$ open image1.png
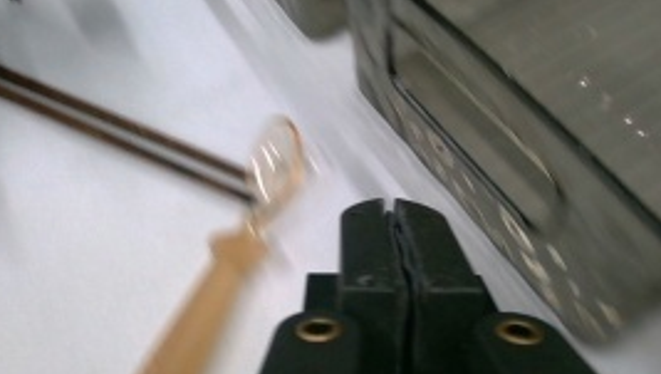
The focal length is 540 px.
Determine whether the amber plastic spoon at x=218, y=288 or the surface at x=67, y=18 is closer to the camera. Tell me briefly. Looks like the amber plastic spoon at x=218, y=288.
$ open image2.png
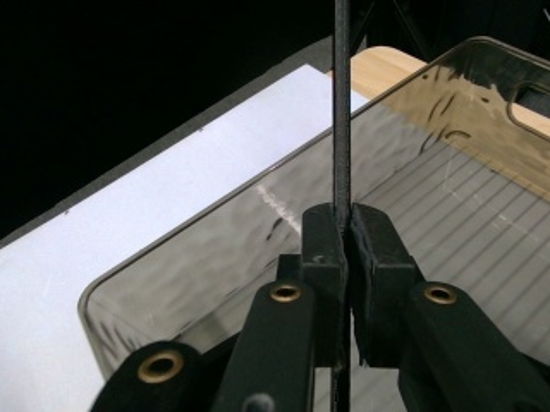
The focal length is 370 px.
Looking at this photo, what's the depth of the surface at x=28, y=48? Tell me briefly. Estimated at 44.0 cm.
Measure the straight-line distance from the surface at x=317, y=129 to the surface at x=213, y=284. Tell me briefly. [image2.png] It comes to 15.7 cm.
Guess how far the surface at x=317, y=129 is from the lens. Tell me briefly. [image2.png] About 30.6 cm.
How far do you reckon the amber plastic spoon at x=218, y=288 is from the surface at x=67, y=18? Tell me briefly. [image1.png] I'd say 20.0 cm.
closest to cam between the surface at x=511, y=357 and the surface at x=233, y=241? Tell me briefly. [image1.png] It looks like the surface at x=511, y=357 is nearer.
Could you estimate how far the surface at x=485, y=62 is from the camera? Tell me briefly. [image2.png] Looks like 22.6 cm.
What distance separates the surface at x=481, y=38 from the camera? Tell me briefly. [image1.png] Somewhere near 25.3 cm.
